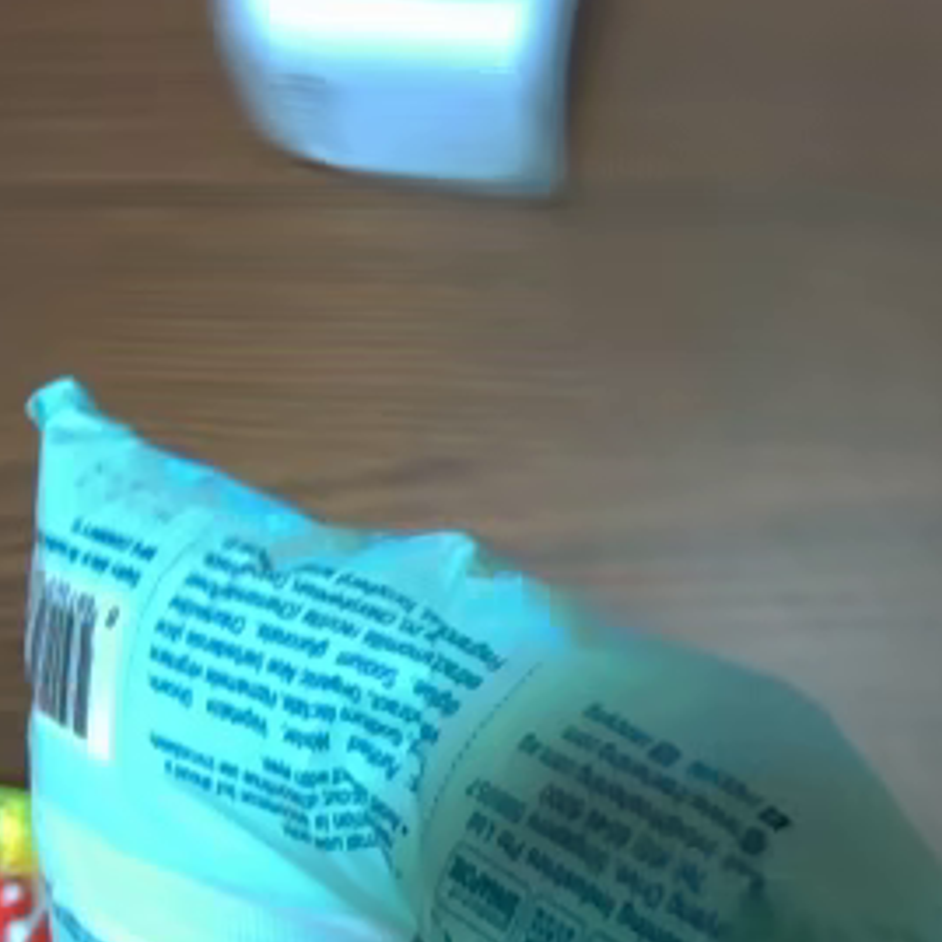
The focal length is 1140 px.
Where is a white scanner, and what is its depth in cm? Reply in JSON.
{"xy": [397, 54], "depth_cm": 31.7}
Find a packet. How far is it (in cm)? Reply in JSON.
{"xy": [632, 849], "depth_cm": 7.6}
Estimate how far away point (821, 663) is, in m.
0.316
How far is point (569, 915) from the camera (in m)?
0.075
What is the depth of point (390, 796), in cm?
8.6
